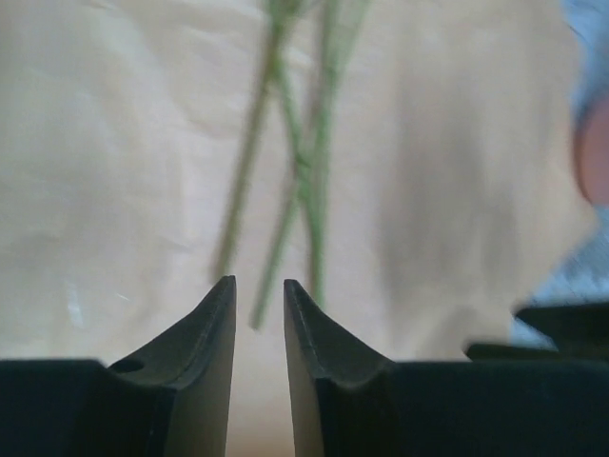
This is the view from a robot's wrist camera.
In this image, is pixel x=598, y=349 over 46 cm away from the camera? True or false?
false
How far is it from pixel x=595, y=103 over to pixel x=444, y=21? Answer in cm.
21 cm
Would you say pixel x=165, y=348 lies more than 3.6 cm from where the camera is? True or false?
true
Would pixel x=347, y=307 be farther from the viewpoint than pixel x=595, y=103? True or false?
false
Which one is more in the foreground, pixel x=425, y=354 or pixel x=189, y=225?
Pixel x=189, y=225 is nearer the lens.
